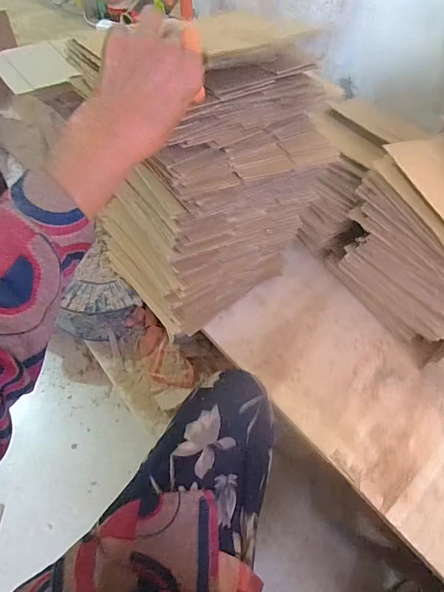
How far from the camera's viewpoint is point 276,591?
72.6 centimetres

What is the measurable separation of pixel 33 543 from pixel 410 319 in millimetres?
809

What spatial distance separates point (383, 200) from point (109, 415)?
0.723 meters

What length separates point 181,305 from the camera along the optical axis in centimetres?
57.8

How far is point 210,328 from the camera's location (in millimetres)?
653

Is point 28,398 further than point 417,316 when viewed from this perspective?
Yes

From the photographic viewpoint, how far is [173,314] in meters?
0.609

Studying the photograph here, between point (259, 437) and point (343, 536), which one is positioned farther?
point (343, 536)

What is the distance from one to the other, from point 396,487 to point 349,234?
39.6cm

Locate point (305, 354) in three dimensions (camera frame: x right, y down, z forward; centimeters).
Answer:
(13.7, 9.7, 63.9)

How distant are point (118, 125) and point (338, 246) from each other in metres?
0.499

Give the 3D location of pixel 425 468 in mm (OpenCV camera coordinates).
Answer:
(290, 245, 553)

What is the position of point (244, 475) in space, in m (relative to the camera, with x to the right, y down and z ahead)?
(0.028, 0.227, 0.491)

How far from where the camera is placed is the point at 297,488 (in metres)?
0.828

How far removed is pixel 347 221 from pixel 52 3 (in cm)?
152.9

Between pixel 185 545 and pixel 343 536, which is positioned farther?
pixel 343 536

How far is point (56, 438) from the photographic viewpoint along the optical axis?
85.2 cm

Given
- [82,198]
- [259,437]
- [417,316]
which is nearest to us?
[82,198]

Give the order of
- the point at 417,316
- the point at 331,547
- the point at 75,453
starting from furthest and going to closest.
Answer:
the point at 75,453, the point at 331,547, the point at 417,316

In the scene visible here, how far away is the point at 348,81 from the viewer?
99.6 centimetres

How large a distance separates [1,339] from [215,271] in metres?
0.348

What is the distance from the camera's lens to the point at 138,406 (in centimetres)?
67.8

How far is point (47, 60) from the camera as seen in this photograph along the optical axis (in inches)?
25.62
